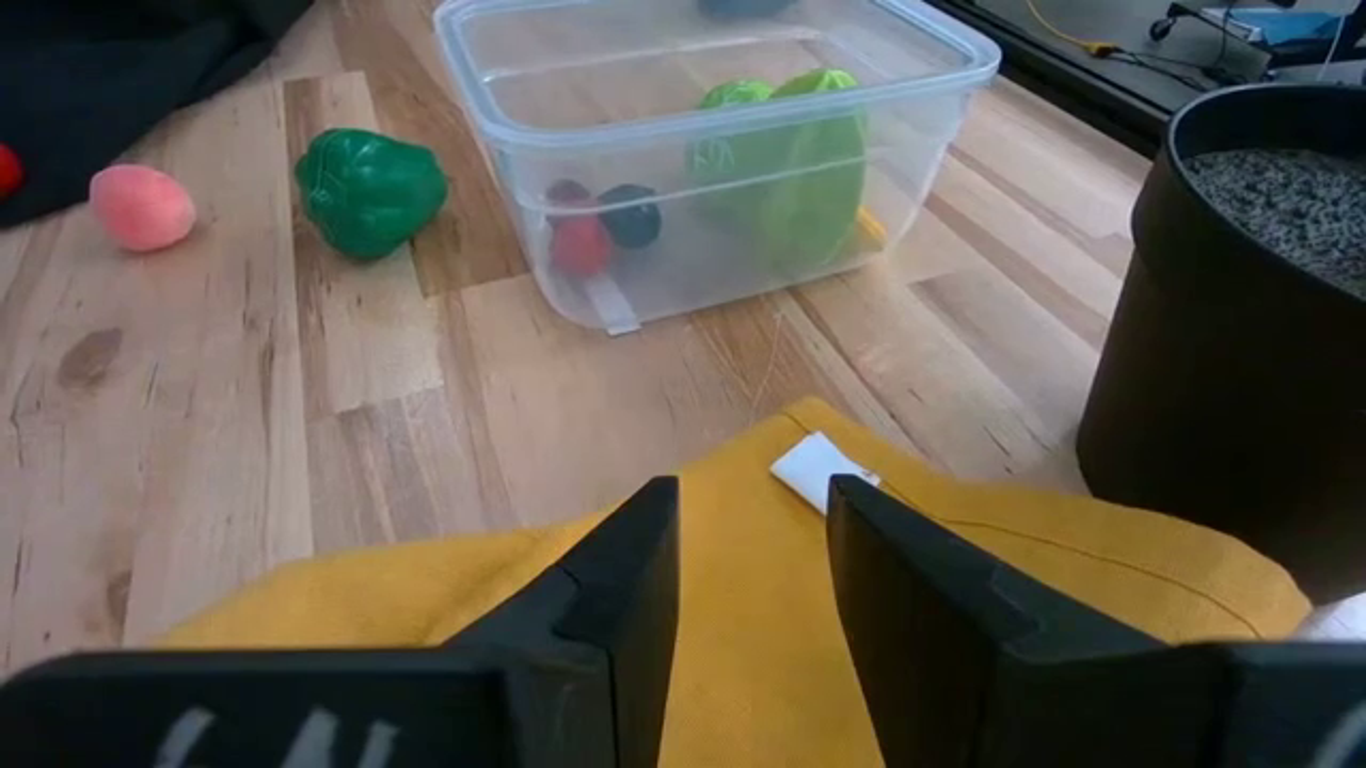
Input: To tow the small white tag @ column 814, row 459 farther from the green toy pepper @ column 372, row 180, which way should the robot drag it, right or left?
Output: right
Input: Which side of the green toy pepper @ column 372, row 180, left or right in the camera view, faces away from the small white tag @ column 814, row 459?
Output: left
